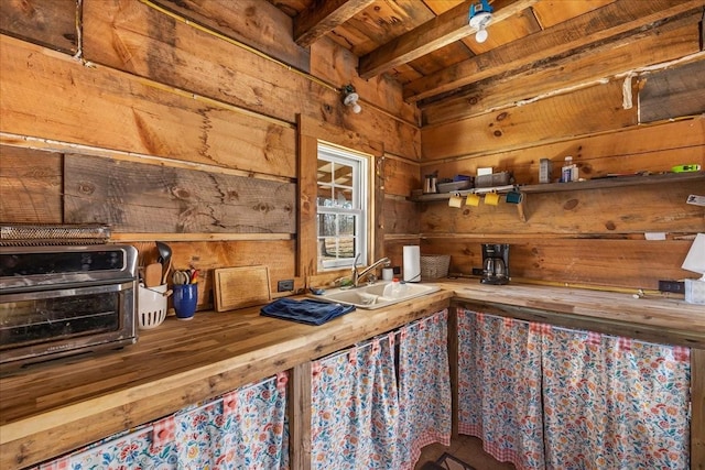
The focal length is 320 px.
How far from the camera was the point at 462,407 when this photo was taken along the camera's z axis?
84.7 inches

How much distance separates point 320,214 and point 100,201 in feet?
4.12

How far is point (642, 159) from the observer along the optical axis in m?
2.03

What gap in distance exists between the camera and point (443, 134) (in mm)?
2900

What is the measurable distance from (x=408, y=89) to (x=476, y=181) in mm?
1012

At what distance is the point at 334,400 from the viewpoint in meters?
1.44

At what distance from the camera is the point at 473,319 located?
2.11 m

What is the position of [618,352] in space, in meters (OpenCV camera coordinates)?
(1.28, 0.57, 1.56)

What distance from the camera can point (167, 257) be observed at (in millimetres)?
1426

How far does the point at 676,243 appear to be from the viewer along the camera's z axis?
1930 mm

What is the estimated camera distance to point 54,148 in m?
1.23

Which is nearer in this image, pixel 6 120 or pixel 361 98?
pixel 6 120

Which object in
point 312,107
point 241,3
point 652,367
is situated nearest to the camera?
point 652,367

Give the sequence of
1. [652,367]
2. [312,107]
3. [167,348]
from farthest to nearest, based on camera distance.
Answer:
[312,107], [652,367], [167,348]

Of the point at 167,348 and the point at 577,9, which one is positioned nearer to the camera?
the point at 167,348

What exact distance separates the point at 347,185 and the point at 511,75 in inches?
59.5

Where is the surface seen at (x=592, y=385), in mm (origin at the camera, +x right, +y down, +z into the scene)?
(1208, 761, 1632)

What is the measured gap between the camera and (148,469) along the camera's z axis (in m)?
0.94

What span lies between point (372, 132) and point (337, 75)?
0.50 m

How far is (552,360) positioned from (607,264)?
87cm

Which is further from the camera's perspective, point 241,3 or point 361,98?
point 361,98

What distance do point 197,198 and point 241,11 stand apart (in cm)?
106

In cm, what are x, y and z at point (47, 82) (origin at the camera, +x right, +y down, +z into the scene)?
(-115, -58, 122)
